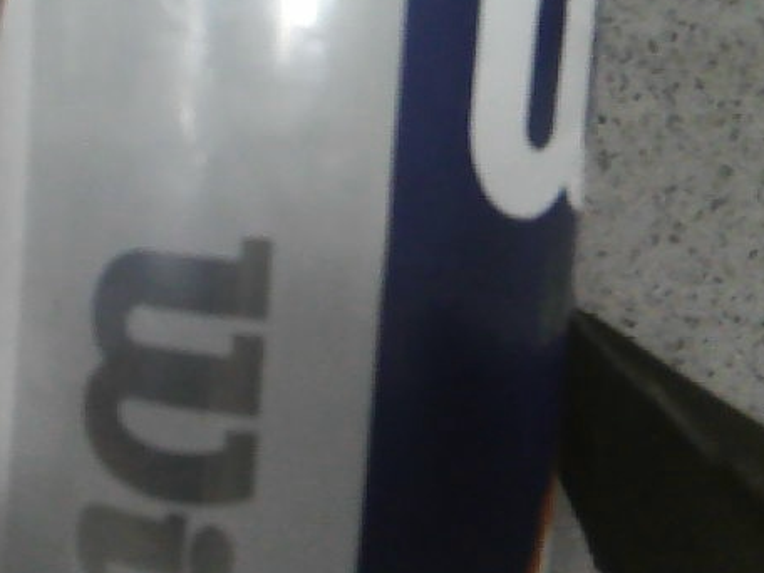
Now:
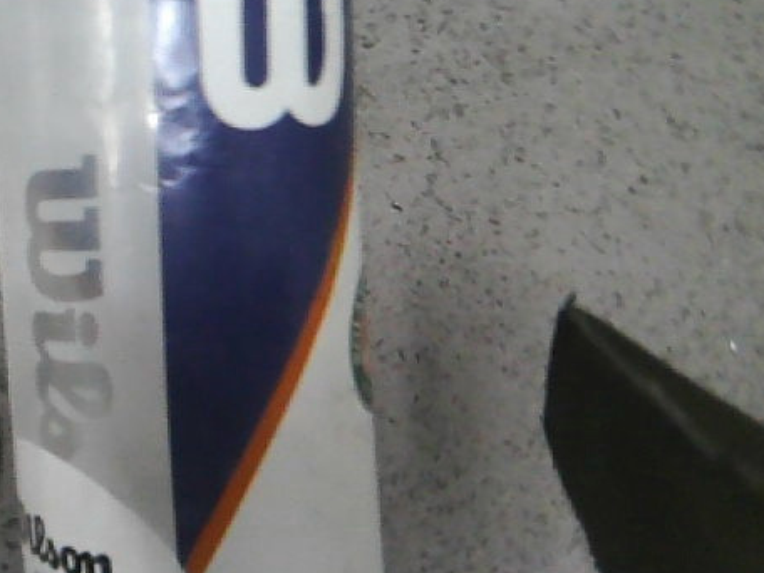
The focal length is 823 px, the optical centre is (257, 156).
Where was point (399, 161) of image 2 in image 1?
hidden
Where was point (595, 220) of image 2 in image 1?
[762, 332]
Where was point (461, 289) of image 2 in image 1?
hidden
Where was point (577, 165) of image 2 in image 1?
[749, 254]
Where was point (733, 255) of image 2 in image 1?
out of view
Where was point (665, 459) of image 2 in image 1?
on the gripper
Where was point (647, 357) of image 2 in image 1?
on the gripper
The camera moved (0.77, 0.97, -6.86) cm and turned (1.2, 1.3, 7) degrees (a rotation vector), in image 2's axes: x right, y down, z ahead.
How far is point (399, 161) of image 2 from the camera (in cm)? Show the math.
In image 1: hidden, so can't triangulate
Depth ≈ 23.1 cm
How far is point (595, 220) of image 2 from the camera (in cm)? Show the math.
In image 1: (762, 332)
Lens distortion: small
Corrected for the turn = (762, 332) rotated by (-1.2, -1.3, -7) degrees = (757, 286)
Disparity in x = 757 − 595 = 162 px
Pixels from centre = 757 − 257 = 500 px
Depth = (focal length × move right − pixels from centre × move ahead) / disparity = (823 × 0.77 − 500 × (-6.86)) / 162 = (633.71 − (-3430)) / 162 = 4063.71 / 162 = 25.1 cm
